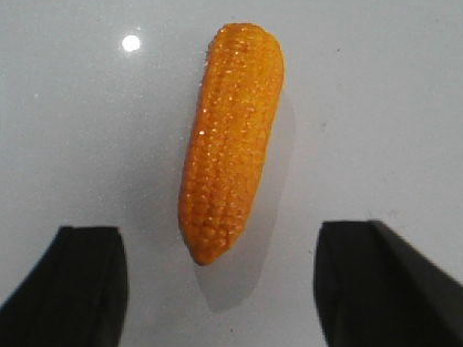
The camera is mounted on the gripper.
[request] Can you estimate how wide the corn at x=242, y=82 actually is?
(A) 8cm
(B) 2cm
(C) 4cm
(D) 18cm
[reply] C
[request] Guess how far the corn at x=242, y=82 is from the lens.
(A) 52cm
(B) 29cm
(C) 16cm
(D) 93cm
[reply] B
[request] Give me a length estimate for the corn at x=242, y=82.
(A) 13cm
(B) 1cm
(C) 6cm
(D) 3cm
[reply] A
